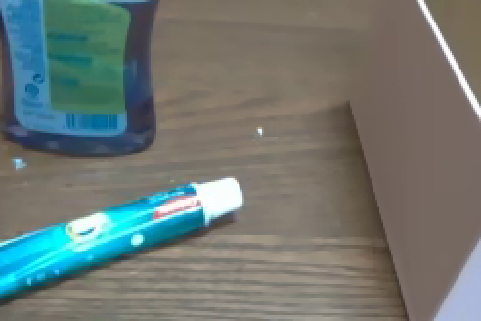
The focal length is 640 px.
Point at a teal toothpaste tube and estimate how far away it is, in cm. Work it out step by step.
Position in the image: (14, 267)
Endpoints: (73, 221), (88, 268)
Apparent size = √((88 - 73)² + (268 - 221)²) = 49 px
Real size ≈ 2.2 cm
Distance = focal length · real size / apparent size = 640 · 2.2 / 49 = 28.7 cm
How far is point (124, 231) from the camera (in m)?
0.286
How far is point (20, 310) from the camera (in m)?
0.269
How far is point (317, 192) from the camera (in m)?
0.347
